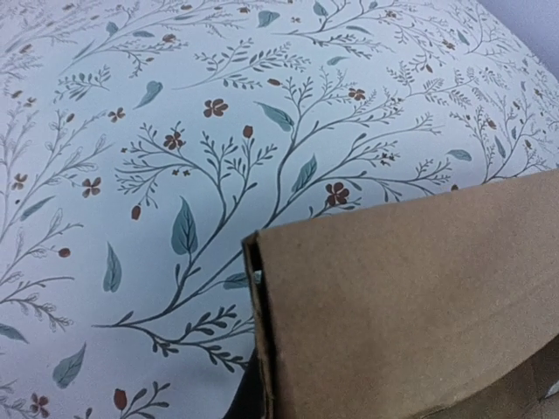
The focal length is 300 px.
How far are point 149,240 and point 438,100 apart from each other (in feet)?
0.807

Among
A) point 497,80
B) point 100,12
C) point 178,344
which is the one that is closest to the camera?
point 178,344

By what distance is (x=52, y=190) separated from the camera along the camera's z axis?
15.0 cm

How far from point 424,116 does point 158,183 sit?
199 mm

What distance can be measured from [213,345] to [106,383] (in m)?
0.061

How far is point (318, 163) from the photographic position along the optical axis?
179 millimetres

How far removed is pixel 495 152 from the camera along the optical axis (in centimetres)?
21.0

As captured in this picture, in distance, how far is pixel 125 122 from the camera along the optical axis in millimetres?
174

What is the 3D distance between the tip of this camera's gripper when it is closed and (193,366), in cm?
5.8

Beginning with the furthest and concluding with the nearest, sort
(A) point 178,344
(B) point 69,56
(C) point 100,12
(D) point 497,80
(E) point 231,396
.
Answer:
(D) point 497,80
(C) point 100,12
(B) point 69,56
(A) point 178,344
(E) point 231,396

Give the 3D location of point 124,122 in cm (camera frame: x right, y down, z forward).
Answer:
(-10.0, -5.4, 17.4)

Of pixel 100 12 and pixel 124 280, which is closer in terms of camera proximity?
pixel 124 280

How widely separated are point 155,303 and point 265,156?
103 mm

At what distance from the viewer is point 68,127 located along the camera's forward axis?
168 mm

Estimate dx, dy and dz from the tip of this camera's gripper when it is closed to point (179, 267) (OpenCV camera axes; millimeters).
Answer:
(-50, -21, 52)

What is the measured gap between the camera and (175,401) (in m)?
0.118

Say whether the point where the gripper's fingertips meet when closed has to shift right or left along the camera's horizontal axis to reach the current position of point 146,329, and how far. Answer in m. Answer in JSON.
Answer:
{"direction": "left", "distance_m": 0.065}

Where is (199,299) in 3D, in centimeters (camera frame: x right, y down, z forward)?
(-3.8, 4.7, 13.9)

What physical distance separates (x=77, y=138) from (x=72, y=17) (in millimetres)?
183

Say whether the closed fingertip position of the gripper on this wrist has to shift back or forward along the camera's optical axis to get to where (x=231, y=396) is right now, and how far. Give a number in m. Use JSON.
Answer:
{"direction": "back", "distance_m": 0.029}

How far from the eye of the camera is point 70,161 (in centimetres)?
15.9

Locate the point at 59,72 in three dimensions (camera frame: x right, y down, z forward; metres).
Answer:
(-0.182, -0.111, 0.187)

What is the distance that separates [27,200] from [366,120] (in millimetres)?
236

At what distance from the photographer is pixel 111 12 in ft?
0.733

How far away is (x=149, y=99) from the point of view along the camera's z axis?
0.184 m

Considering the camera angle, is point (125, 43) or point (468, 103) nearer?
point (125, 43)

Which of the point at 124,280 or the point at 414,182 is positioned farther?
the point at 414,182
